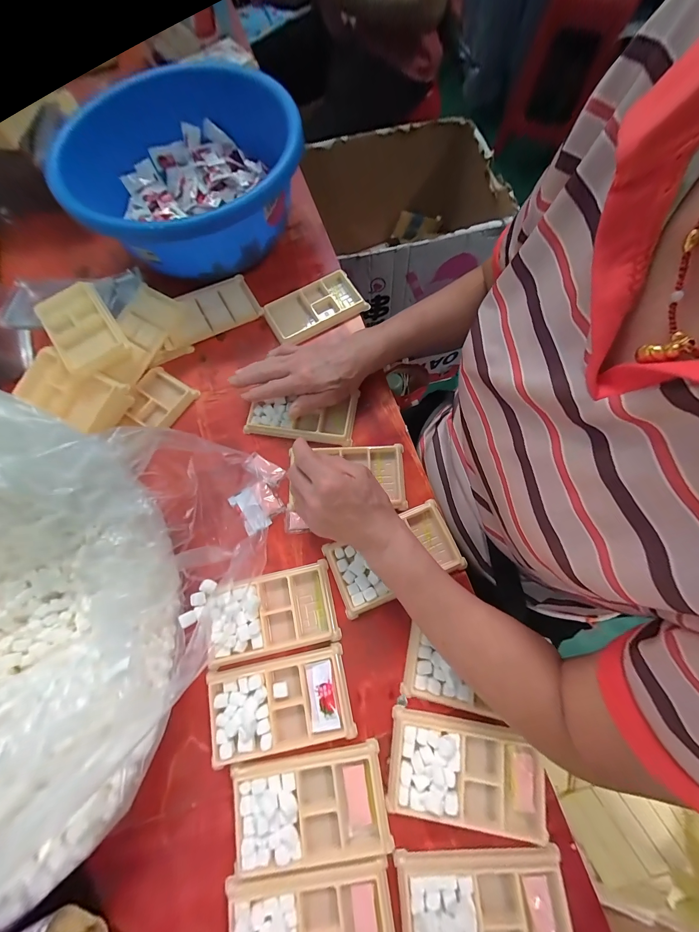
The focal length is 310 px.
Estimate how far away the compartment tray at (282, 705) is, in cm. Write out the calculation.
Edges: (210, 722), (348, 691)
Actual span ~ 13.7 cm
Apparent span = sqrt((348 - 210)**2 + (722 - 691)**2) = 141 px
Distance = focal length * actual span / apparent span = 310 * 13.7 / 141 = 30.1 cm
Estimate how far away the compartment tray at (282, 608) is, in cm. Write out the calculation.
Edges: (208, 664), (340, 631)
Actual span ~ 14.4 cm
Apparent span = sqrt((340 - 208)**2 + (664 - 631)**2) = 136 px
Distance = focal length * actual span / apparent span = 310 * 14.4 / 136 = 32.8 cm
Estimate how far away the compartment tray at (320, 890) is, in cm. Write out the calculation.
Edges: (227, 909), (390, 895)
Actual span ~ 13.4 cm
Apparent span = sqrt((390 - 227)**2 + (909 - 895)**2) = 164 px
Distance = focal length * actual span / apparent span = 310 * 13.4 / 164 = 25.3 cm
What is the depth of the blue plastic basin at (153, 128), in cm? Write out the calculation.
Edges: (45, 160), (300, 160)
Actual span ~ 36.3 cm
Apparent span = 300 - 45 = 255 px
Distance = focal length * actual span / apparent span = 310 * 36.3 / 255 = 44.1 cm
